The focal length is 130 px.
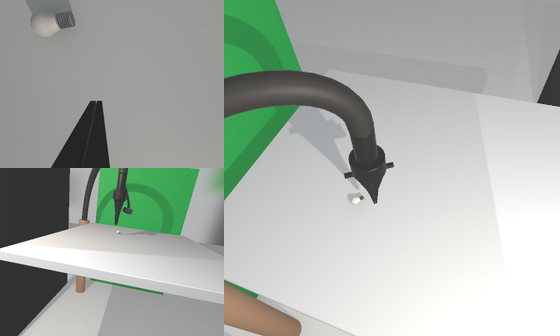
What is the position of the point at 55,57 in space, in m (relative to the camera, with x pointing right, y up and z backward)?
(-0.058, 0.027, -0.132)

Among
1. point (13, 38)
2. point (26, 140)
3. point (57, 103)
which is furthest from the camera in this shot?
point (26, 140)

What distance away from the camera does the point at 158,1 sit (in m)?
0.11

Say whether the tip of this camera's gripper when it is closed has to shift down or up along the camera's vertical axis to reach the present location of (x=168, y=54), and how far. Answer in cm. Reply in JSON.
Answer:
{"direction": "up", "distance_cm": 4.4}

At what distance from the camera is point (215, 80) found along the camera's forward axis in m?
0.14

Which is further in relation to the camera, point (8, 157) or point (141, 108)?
point (8, 157)

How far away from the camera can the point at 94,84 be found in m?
0.14

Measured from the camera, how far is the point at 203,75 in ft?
0.44

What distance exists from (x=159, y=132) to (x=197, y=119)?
0.05 m

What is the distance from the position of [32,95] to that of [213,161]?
0.849 feet

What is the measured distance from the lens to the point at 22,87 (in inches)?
5.82

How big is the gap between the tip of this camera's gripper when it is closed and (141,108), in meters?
0.08

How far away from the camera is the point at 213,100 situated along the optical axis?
145 millimetres

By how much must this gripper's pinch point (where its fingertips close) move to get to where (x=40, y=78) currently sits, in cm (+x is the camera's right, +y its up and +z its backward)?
(-6.8, 2.2, -5.9)

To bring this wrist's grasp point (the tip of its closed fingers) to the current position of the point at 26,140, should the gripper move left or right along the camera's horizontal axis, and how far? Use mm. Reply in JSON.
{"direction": "left", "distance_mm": 111}

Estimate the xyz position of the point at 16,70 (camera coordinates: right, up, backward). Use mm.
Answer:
(-103, 14, -140)

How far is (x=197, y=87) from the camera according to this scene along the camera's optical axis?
140 mm

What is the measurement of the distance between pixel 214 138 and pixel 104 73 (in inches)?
6.44

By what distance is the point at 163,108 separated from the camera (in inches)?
5.99

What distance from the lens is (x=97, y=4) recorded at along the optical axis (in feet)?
0.37

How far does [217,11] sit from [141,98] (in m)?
0.10

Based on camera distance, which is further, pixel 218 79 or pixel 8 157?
pixel 8 157

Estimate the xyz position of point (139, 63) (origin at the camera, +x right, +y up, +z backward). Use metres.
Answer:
(0.028, 0.021, -0.132)

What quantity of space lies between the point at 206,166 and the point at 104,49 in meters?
0.22

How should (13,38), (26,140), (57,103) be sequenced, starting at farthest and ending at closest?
(26,140)
(57,103)
(13,38)

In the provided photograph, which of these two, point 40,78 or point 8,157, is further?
point 8,157

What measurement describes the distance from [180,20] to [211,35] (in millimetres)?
33
